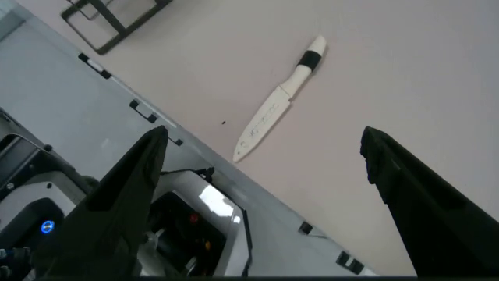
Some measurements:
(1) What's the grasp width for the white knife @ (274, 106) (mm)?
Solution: 24 millimeters
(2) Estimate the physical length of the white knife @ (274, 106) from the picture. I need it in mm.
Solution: 178 millimeters
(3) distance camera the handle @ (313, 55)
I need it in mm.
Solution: 297 millimeters
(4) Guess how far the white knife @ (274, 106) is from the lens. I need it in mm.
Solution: 297 millimeters
